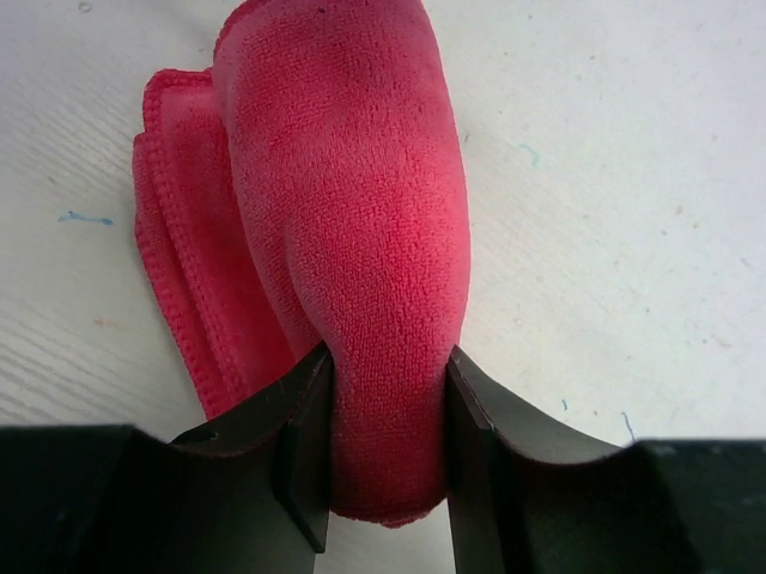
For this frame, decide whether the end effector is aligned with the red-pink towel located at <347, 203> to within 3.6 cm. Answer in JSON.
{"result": false}

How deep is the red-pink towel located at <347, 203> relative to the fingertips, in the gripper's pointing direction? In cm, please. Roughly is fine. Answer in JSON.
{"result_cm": 1}

